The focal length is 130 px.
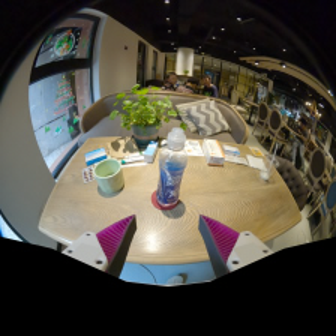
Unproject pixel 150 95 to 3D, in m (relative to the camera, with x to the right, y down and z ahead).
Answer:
(-0.210, -0.836, 1.350)

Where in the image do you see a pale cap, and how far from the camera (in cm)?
(176, 138), 25.7 cm

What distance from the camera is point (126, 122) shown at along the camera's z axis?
54.1 centimetres

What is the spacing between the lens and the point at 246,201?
0.42 m

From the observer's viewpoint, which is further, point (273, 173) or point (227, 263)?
point (273, 173)

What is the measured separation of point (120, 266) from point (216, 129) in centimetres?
133.6

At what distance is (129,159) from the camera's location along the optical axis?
1.806 feet

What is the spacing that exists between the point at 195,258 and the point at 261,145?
9.847 feet

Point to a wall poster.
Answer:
(57,98)

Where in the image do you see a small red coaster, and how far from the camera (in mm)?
[156,201], 404 mm

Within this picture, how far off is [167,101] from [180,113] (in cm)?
80.8

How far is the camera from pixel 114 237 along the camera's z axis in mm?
92

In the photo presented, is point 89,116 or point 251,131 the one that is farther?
point 251,131

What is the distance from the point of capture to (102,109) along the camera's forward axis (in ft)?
4.44

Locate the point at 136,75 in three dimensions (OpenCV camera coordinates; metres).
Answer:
(-0.908, -2.630, 3.004)

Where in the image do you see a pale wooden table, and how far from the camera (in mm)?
(226, 195), 440 mm

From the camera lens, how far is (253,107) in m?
3.54

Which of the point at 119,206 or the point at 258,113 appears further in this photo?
the point at 258,113

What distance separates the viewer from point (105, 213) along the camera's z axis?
353mm

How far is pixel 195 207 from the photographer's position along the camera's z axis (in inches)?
15.71

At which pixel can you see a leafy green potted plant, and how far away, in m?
(146, 108), 0.515 m

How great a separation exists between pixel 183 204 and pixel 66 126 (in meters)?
1.49

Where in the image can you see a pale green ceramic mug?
[109,176]
